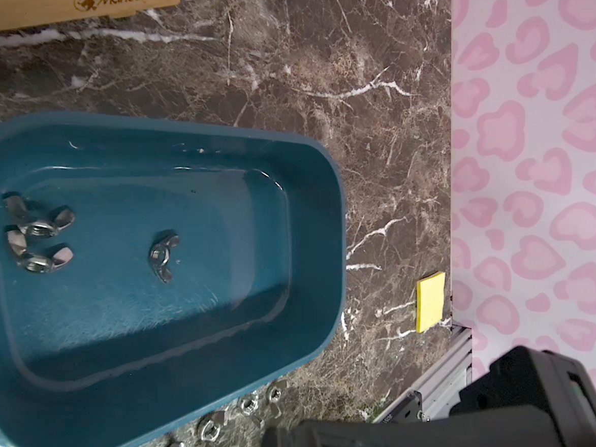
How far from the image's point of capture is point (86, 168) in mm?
216

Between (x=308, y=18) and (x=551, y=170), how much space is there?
46.9cm

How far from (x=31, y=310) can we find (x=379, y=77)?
41.0cm

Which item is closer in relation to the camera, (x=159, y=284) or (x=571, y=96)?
(x=159, y=284)

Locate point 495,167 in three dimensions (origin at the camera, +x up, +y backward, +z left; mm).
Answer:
(90, -625, -350)

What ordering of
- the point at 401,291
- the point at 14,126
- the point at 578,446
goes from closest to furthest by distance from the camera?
the point at 578,446
the point at 14,126
the point at 401,291

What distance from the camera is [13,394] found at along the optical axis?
0.573 ft

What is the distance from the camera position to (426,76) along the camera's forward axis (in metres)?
0.509

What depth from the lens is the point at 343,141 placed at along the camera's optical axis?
0.390m

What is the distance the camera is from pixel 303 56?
1.131 feet

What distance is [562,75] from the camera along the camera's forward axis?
1.783 ft

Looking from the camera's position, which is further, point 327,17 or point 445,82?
point 445,82

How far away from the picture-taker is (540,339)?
0.612 m

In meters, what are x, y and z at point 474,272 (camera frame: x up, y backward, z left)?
(-0.092, -0.677, -0.348)

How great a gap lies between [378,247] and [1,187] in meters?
0.376

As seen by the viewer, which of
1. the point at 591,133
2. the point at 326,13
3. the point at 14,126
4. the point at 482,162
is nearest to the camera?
the point at 14,126

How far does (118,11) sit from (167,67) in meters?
0.065

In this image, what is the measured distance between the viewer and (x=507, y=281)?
2.089 ft

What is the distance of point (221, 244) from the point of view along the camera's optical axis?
0.930 ft

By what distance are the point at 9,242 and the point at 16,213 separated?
0.050 feet

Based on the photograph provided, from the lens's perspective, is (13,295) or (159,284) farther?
(159,284)

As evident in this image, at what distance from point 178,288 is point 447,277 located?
49.2cm

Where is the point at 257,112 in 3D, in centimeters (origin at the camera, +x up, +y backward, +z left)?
(9.1, -31.0, 3.6)
